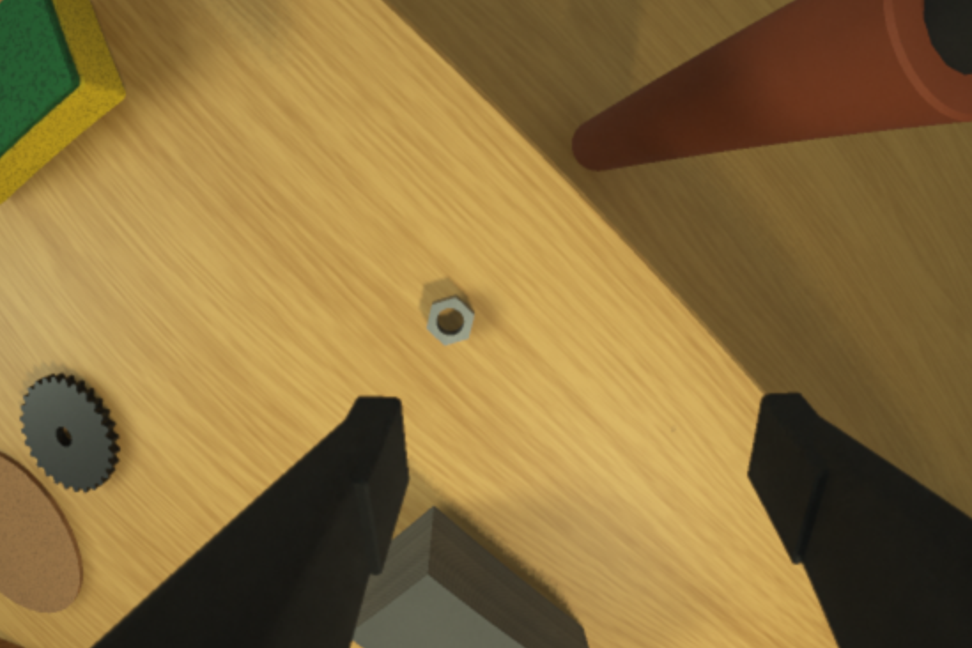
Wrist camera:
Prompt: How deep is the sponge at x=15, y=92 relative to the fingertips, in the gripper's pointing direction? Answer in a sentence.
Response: Measured along the approach axis, the fingertips are short of the sponge at x=15, y=92 by 78 mm.

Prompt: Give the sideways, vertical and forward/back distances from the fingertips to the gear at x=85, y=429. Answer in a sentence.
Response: Your fingertips get to the gear at x=85, y=429 if you move the hand 205 mm to the left, 63 mm down and 89 mm forward.

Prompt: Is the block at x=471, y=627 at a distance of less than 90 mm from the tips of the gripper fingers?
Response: no

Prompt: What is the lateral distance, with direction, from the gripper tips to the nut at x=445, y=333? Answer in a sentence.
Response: For the fingers to line up with the nut at x=445, y=333, the hand should shift 42 mm to the left.

